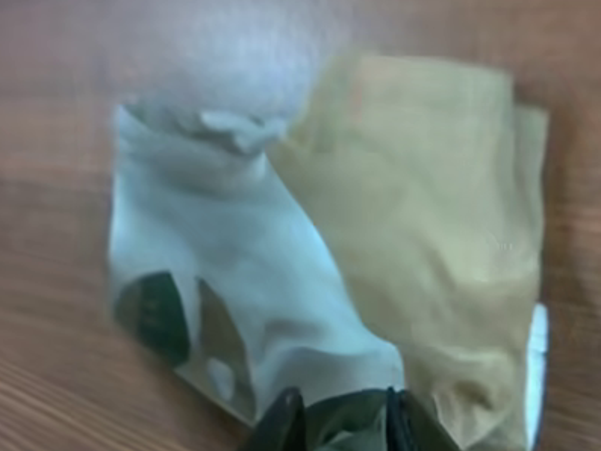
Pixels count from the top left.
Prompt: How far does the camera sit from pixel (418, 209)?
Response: I'd say 15.8 cm.

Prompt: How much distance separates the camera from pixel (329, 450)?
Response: That's 16.7 cm.

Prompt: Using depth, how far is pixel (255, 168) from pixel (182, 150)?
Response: 3.7 cm or so.

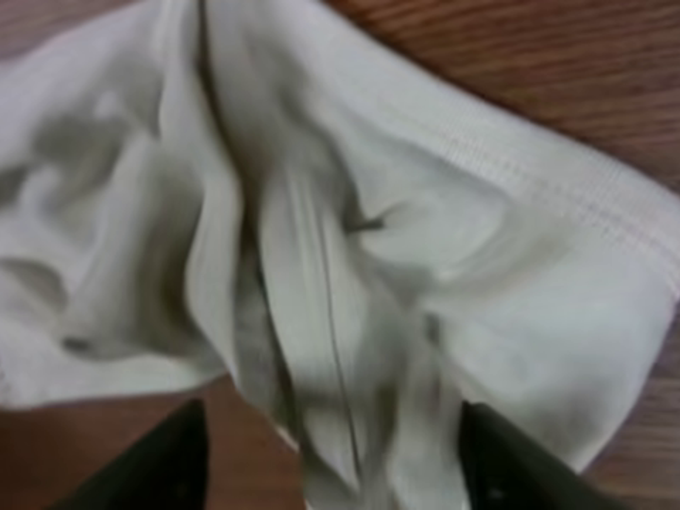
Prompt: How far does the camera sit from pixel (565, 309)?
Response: I'd say 9.7 cm.

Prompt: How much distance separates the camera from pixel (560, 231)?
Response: That's 9.4 cm.

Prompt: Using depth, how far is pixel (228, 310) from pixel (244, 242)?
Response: 1.7 cm or so.

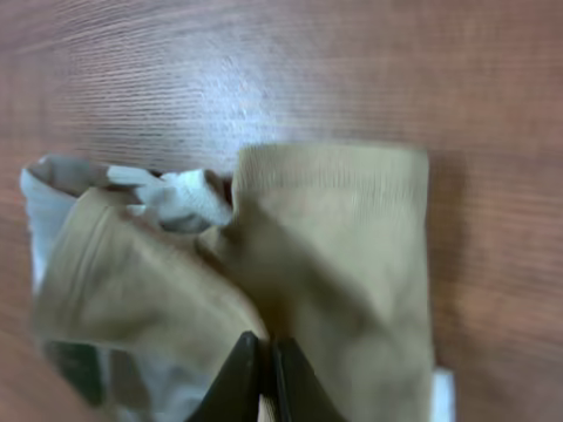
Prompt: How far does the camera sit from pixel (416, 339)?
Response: I'd say 11.9 cm.

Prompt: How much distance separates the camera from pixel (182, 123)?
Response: That's 16.7 cm.

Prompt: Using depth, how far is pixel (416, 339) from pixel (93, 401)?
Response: 14.4 cm or so.

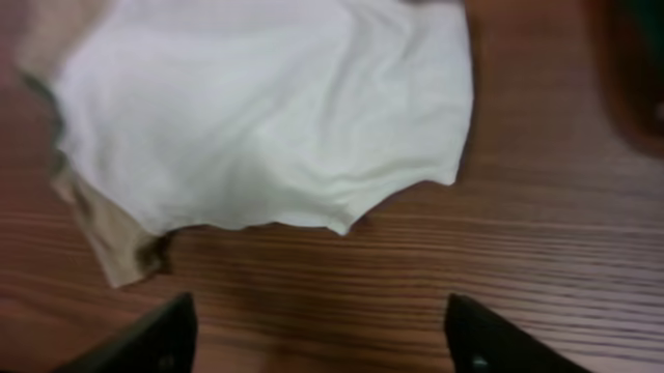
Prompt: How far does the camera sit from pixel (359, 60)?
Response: I'd say 25.5 cm.

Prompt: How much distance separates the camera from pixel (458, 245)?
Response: That's 26.6 cm.

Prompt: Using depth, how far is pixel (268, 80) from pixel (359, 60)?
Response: 7.6 cm or so.

